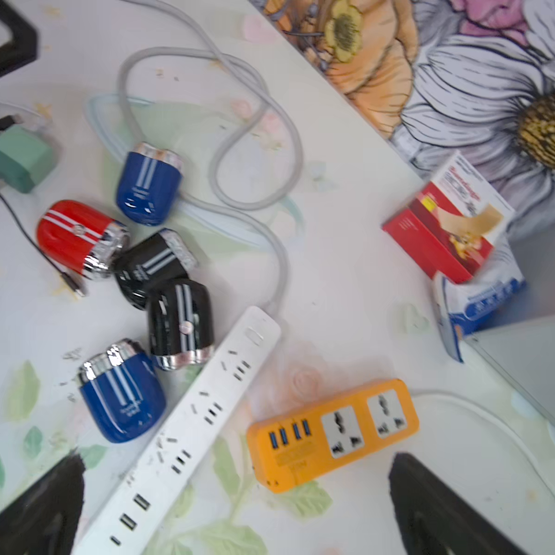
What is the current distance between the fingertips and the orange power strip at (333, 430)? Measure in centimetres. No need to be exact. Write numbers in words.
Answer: twenty-one centimetres
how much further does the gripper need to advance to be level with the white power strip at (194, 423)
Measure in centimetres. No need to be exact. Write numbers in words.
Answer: twelve centimetres
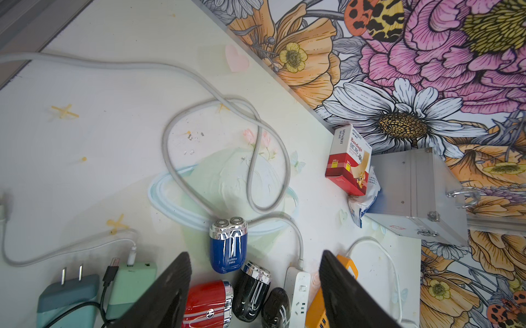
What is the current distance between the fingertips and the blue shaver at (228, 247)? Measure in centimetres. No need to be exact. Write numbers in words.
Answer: eighteen centimetres
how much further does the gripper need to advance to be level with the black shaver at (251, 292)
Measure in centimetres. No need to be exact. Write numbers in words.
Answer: ten centimetres
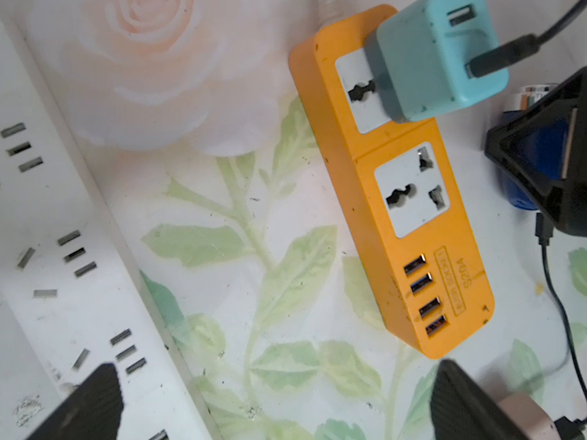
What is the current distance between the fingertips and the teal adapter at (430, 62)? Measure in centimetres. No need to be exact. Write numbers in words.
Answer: eleven centimetres
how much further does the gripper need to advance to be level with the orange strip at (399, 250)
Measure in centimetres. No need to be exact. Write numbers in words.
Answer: nine centimetres
